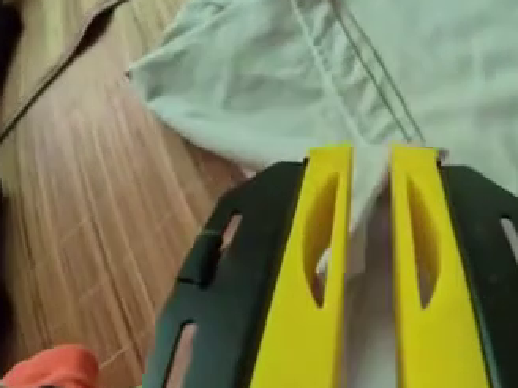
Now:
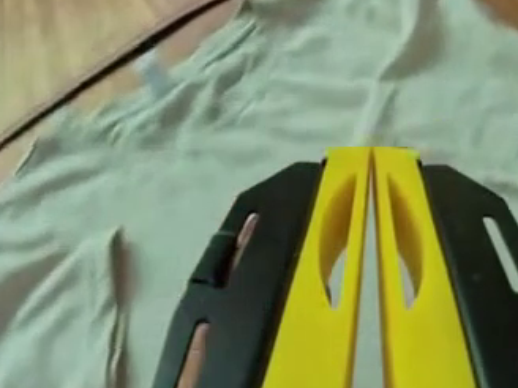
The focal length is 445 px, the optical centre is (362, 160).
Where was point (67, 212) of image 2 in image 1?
out of view
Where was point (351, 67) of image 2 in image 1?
out of view
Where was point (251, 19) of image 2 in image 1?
out of view
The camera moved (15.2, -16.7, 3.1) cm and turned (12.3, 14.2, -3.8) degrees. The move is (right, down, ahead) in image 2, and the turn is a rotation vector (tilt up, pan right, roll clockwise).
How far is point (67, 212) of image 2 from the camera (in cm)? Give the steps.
In image 1: out of view, so can't triangulate
Depth by eye ≈ 34.3 cm
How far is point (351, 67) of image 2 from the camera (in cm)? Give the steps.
In image 1: out of view, so can't triangulate
Depth by eye ≈ 39.7 cm
